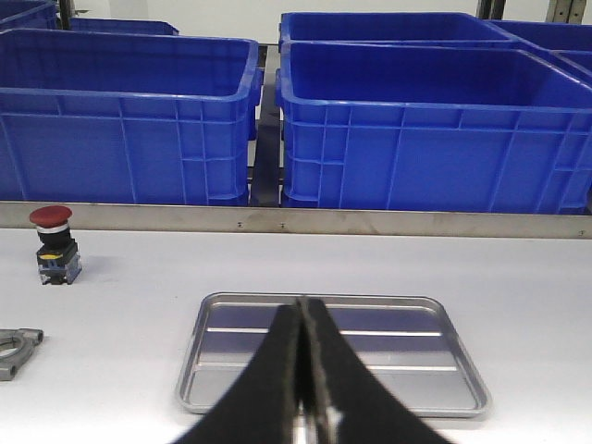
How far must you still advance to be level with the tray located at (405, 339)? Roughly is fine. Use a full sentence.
Measured along the approach axis, the fingertips are short of the tray located at (405, 339) by 10 in.

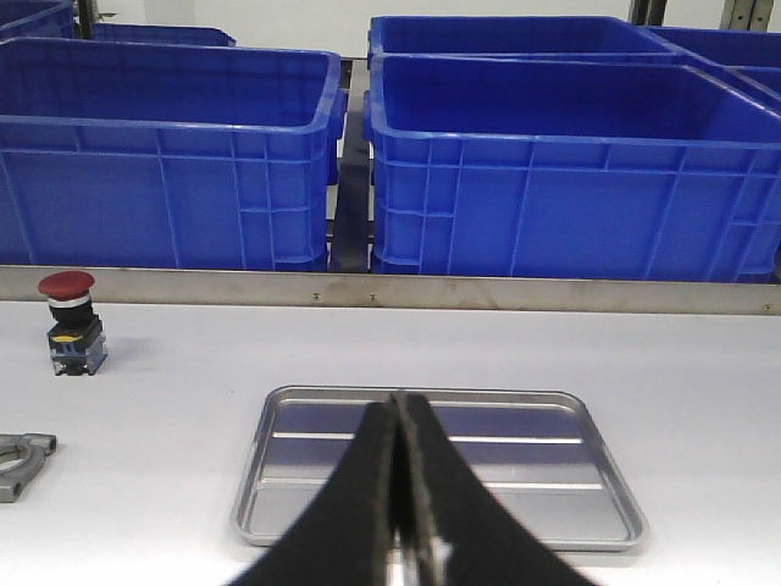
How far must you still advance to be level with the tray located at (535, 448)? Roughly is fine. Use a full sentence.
Measured along the approach axis, the fingertips are short of the tray located at (535, 448) by 10 in.

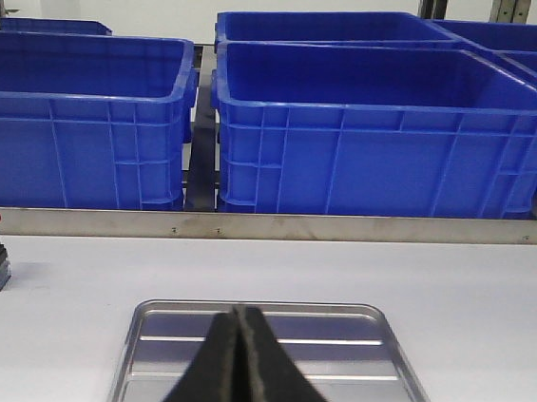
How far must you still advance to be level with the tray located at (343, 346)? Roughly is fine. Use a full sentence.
Measured along the approach axis, the fingertips are short of the tray located at (343, 346) by 10 in.

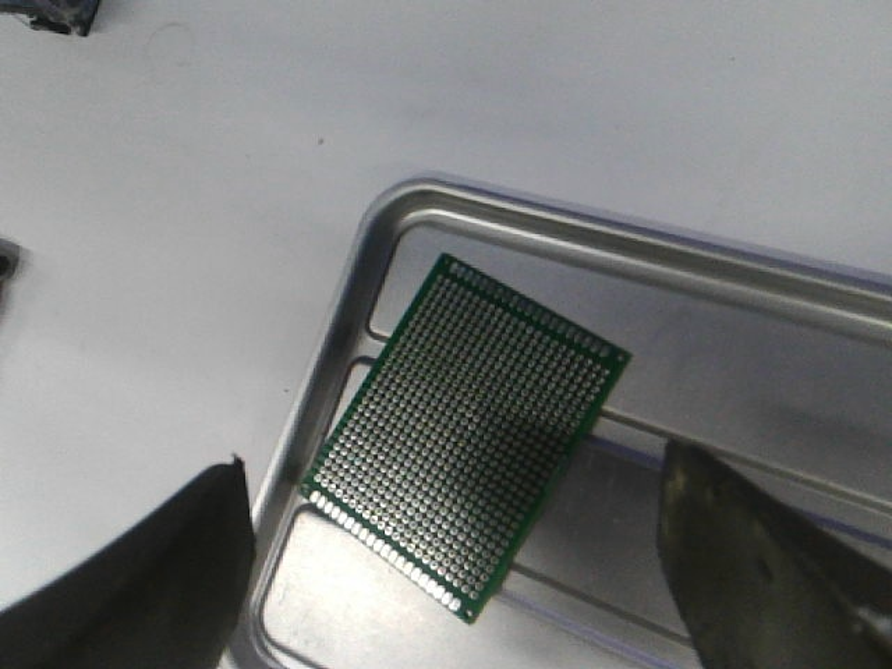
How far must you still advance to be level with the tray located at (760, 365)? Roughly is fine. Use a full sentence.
Measured along the approach axis, the fingertips are short of the tray located at (760, 365) by 2 in.

